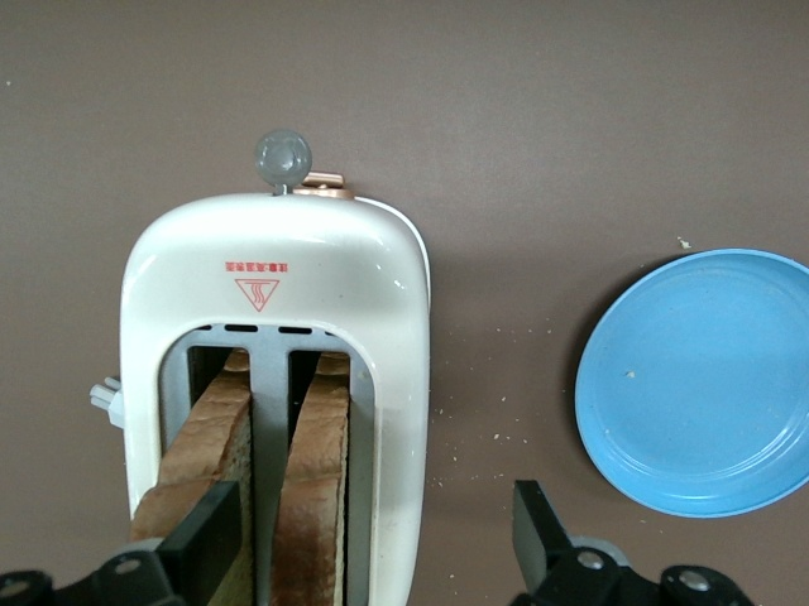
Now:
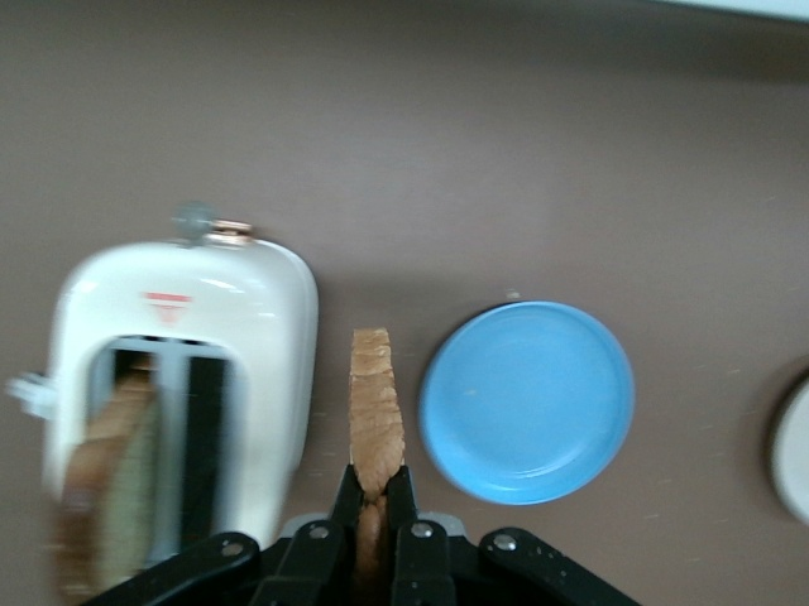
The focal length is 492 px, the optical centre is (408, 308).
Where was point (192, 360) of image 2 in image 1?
[292, 355]
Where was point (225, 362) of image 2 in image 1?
[337, 355]
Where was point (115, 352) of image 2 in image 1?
[190, 351]
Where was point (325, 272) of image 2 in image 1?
[438, 234]
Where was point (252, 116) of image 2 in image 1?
[333, 42]
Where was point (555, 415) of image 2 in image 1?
[748, 400]
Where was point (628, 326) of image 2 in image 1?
out of view
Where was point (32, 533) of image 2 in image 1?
hidden
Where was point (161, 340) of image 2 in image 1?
[249, 329]
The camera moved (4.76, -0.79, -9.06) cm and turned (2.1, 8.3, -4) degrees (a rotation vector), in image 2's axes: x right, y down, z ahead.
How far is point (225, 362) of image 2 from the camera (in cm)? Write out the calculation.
Same point in image 1: (337, 355)
Lens distortion: small
With the camera's turn undone = (337, 355) rotated by (-2.1, -8.3, 4) degrees = (258, 367)
Parallax in x = 258 - 225 = 33 px
Pixels from centre = 258 - 408 = -150 px
Depth = (focal length × move right - pixels from centre × move ahead) / parallax = (492 × 4.76 - (-150) × (-9.06)) / 33 = (2341.92 - 1359) / 33 = 982.92 / 33 = 29.8 cm
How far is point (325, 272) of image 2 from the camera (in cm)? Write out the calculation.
Same point in image 1: (438, 234)
Lens distortion: small
With the camera's turn undone = (438, 234) rotated by (-2.1, -8.3, 4) degrees = (371, 252)
Parallax in x = 371 - 325 = 46 px
Pixels from centre = 371 - 408 = -37 px
Depth = (focal length × move right - pixels from centre × move ahead) / parallax = (492 × 4.76 - (-37) × (-9.06)) / 46 = (2341.92 - 335.22) / 46 = 2006.7 / 46 = 43.6 cm
